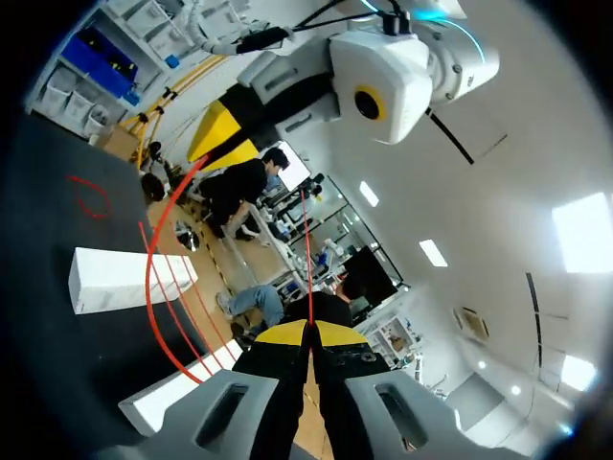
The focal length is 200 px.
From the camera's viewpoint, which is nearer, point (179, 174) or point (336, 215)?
point (179, 174)

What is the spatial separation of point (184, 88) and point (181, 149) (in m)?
1.077

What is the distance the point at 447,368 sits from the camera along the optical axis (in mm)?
3373

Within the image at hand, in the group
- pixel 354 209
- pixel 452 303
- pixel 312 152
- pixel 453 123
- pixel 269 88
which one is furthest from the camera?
pixel 354 209

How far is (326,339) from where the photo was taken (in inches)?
3.11

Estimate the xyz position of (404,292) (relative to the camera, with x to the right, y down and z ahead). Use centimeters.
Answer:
(234.9, 147.6, 458.1)

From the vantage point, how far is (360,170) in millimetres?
4157

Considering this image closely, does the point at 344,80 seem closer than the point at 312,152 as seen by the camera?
Yes

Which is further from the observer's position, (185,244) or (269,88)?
(185,244)

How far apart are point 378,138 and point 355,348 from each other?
0.445 feet

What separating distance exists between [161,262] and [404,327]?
186.34 inches

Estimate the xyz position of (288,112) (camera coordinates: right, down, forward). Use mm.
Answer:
(-18, -93, 134)

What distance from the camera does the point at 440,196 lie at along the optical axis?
2.176 meters

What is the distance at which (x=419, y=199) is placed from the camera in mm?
2717

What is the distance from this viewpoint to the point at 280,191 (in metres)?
3.209

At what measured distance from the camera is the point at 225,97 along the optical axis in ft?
0.355

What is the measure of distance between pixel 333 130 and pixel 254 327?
3939 millimetres

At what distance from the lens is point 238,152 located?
0.449 feet

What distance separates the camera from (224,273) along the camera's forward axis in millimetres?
2134

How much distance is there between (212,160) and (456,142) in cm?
200.1

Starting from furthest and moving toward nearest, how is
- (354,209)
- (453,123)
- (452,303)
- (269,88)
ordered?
1. (354,209)
2. (452,303)
3. (453,123)
4. (269,88)

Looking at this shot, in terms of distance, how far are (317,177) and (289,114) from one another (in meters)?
3.501

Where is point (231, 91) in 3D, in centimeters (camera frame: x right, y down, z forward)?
(-5.7, -10.1, 10.8)
